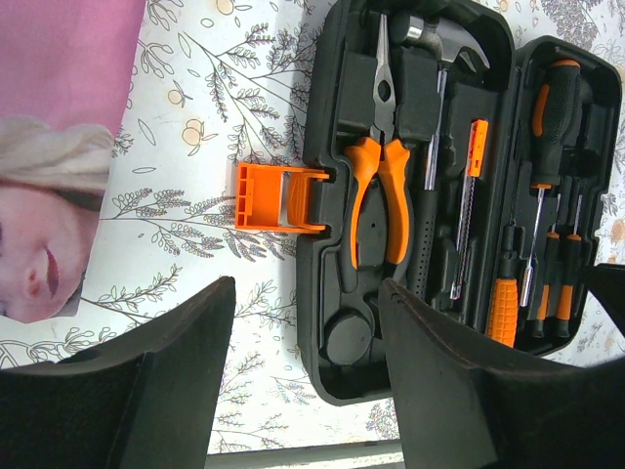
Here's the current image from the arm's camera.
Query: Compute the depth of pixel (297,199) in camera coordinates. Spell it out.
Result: Two hundred fourteen millimetres
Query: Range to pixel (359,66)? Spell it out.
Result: Two hundred six millimetres
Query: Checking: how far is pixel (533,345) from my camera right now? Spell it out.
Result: Three hundred thirty-nine millimetres
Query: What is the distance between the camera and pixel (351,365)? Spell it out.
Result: Two hundred fifty-nine millimetres
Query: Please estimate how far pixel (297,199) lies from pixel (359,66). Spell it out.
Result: Eighty millimetres
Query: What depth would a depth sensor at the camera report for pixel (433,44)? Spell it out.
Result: Two hundred thirty-two millimetres
